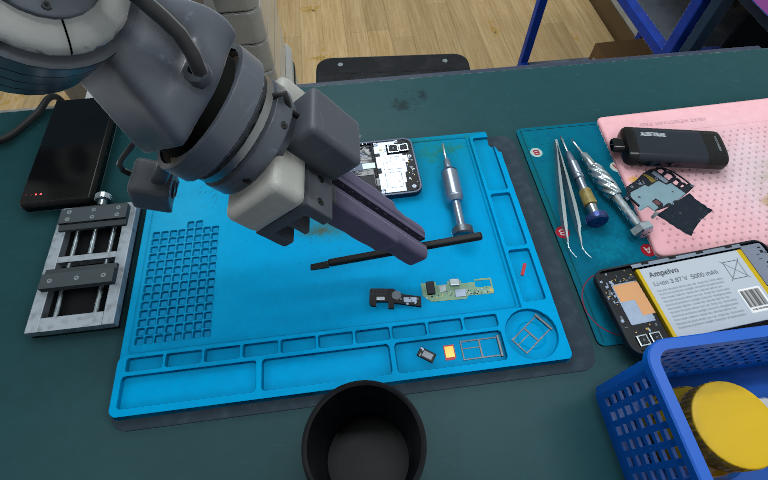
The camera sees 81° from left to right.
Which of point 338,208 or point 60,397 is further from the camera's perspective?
point 60,397

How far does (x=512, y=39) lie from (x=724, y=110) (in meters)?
1.47

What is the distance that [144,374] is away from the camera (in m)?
0.35

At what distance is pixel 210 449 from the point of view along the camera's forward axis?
1.067ft

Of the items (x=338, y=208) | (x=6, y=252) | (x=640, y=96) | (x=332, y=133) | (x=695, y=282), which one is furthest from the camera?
(x=640, y=96)

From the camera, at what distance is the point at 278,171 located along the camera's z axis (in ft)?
0.69

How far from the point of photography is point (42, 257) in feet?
1.34

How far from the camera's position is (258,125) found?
0.20m

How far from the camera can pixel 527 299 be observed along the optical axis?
1.254 feet

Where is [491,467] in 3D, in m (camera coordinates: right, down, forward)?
(0.077, 0.163, 0.319)

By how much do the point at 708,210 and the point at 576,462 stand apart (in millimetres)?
276

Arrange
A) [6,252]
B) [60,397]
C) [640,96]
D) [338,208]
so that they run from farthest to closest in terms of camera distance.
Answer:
[640,96], [6,252], [60,397], [338,208]

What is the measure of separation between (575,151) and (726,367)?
0.24m

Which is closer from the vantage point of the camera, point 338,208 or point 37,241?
point 338,208

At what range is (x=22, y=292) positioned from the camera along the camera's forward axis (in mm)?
390

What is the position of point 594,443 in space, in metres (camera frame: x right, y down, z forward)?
(0.154, 0.149, 0.327)

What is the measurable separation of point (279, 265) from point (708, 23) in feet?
2.75

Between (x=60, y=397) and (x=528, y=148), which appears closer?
(x=60, y=397)

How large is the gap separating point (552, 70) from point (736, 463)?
44.1 centimetres

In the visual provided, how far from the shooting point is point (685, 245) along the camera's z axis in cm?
40.8

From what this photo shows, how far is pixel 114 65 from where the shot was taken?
0.553 feet

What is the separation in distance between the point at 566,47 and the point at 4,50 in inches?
77.64

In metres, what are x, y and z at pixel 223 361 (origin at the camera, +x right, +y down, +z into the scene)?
(-0.126, 0.095, 0.351)
